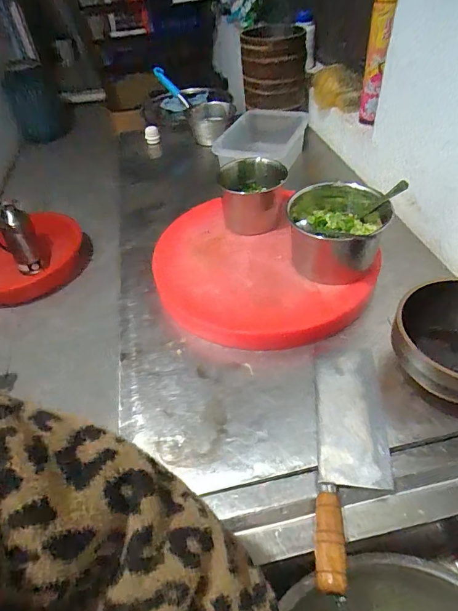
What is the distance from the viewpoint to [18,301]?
1786mm

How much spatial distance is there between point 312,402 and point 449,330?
21.3 centimetres

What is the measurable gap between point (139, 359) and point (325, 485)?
327 millimetres

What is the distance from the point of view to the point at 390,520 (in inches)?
17.03

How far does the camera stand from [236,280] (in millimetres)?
648

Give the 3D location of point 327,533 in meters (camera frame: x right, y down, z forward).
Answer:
(0.103, 0.240, 0.398)

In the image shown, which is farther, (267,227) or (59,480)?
(267,227)

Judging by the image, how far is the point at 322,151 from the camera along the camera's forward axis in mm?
947

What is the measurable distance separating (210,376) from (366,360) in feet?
0.768

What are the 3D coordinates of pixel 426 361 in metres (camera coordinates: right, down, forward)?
(0.238, 0.067, 0.457)

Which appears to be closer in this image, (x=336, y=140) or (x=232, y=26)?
(x=336, y=140)

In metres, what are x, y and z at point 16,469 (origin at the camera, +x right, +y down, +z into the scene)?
(-0.099, 0.077, 0.177)

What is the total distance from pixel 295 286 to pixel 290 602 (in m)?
0.428

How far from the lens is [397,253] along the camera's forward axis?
0.700 metres

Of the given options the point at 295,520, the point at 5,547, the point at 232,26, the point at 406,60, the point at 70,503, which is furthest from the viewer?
the point at 232,26

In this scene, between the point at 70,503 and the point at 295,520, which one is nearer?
the point at 70,503

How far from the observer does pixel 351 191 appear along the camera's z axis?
2.062 ft

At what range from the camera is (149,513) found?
21.8 centimetres

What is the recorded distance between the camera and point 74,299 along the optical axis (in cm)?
173.3

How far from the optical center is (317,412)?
20.01 inches

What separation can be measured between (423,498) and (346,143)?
803 mm

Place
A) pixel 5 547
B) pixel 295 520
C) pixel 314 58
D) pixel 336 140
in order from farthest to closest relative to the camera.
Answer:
pixel 314 58 → pixel 336 140 → pixel 295 520 → pixel 5 547

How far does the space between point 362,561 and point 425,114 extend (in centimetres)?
71.0
